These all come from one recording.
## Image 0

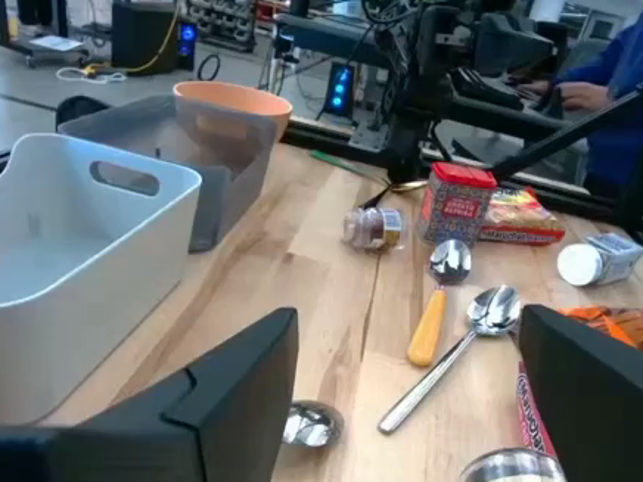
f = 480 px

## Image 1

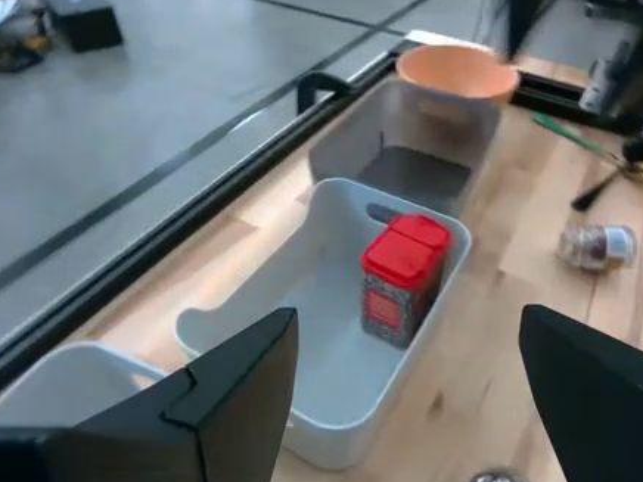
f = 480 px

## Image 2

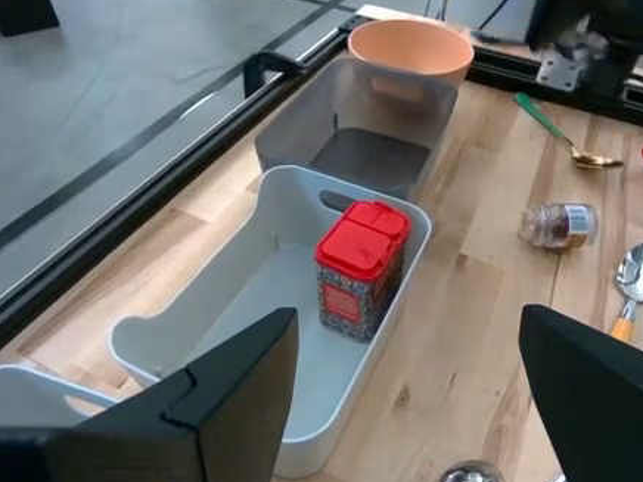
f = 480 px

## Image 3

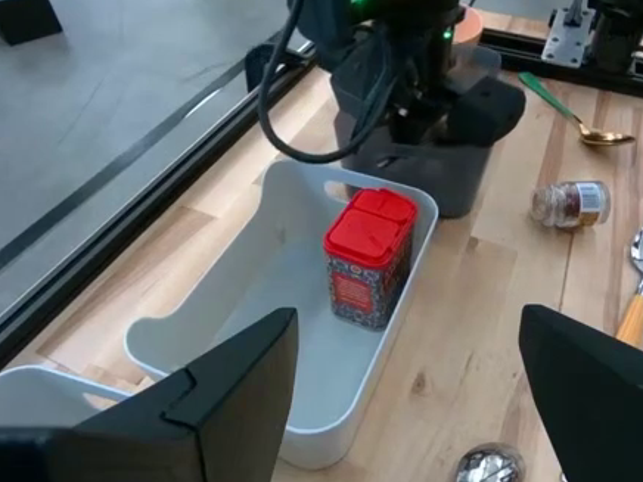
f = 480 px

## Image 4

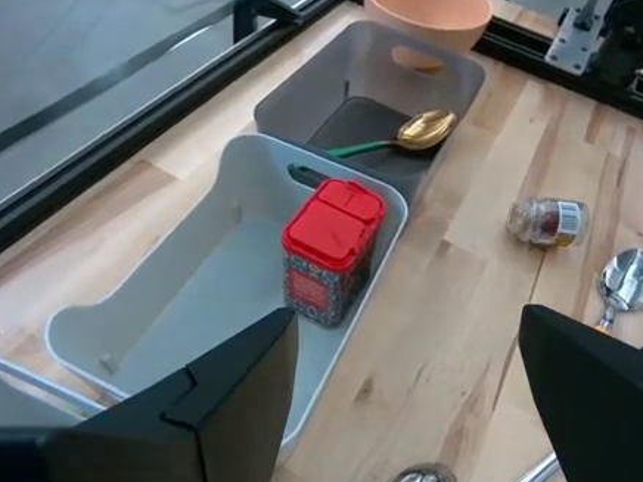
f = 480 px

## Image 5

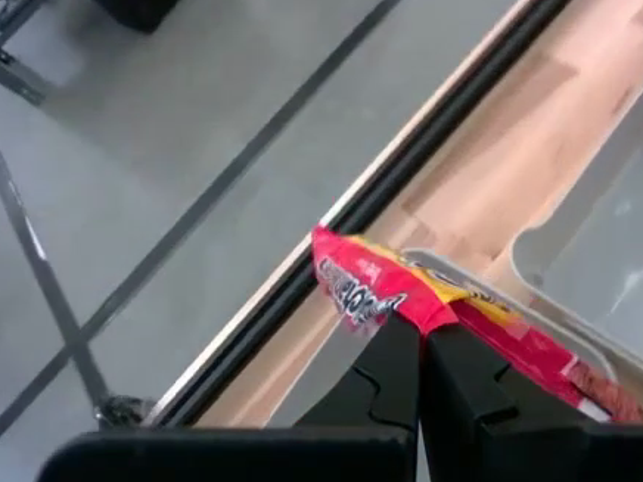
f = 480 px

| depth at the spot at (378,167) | 38.3 centimetres. |
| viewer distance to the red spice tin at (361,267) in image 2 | 30.4 centimetres. |
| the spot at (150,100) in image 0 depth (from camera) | 54.6 centimetres. |
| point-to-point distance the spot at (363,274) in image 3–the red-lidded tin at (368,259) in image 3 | 1.3 centimetres. |
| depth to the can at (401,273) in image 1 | 32.2 centimetres. |
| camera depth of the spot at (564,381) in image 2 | 8.3 centimetres. |
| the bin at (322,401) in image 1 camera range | 34.8 centimetres. |
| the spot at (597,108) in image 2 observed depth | 59.2 centimetres. |
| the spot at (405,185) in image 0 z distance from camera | 66.7 centimetres. |
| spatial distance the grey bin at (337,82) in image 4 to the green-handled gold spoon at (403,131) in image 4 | 8.5 centimetres. |
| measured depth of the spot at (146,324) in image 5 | 168.2 centimetres. |
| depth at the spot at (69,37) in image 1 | 287.4 centimetres. |
